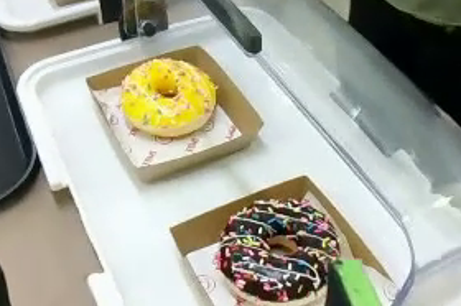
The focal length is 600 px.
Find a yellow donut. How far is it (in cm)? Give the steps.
Position in the image: (168, 96)
Edge pixels: (122, 97), (214, 97)
Apparent span = 214 − 122 = 92 px
Actual span ≈ 8.9 cm
Distance from the camera = focal length × actual span / apparent span = 600 × 8.9 / 92 = 58.0 cm
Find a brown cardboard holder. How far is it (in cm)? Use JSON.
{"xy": [234, 104], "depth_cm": 58.6}
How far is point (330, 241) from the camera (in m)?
0.442
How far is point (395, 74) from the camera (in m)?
0.403
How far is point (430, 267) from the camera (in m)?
0.284
